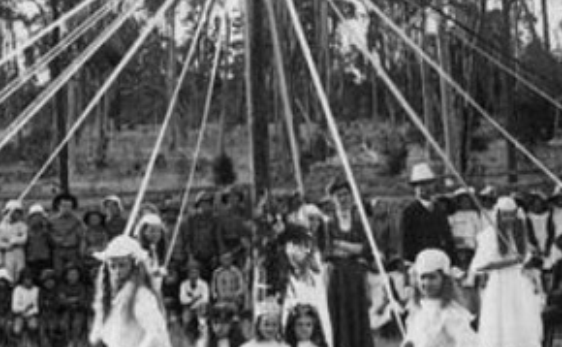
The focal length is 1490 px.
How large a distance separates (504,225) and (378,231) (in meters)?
5.59

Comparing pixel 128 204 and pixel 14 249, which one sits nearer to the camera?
pixel 14 249

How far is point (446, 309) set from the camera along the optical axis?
315 inches

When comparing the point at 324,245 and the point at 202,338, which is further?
the point at 324,245

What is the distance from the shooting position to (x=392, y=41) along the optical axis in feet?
169

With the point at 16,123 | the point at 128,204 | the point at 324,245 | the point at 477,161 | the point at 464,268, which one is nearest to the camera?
the point at 16,123

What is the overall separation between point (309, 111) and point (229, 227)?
33.1 meters

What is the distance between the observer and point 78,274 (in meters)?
16.5

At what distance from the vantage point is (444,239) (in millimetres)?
13517

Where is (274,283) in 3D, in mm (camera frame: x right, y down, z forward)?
(-49, 793, 10718)

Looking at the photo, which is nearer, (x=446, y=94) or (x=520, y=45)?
(x=446, y=94)

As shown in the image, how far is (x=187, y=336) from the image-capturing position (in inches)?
613

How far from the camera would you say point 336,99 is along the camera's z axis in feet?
177

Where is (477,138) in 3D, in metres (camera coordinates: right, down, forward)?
(6.11, -1.09, 46.46)

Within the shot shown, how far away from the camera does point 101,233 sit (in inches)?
694

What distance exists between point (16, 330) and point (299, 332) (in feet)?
22.4

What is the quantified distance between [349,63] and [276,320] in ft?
154

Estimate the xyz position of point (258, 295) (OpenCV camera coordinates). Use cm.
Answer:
(-16, 86, 1055)

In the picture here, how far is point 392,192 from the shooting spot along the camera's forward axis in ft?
114

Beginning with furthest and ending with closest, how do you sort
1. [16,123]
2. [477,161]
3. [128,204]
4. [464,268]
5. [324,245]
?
1. [477,161]
2. [128,204]
3. [464,268]
4. [324,245]
5. [16,123]

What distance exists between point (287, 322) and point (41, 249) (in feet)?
23.0

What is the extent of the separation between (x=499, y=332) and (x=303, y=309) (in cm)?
305

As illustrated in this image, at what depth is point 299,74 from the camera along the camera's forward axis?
4638cm
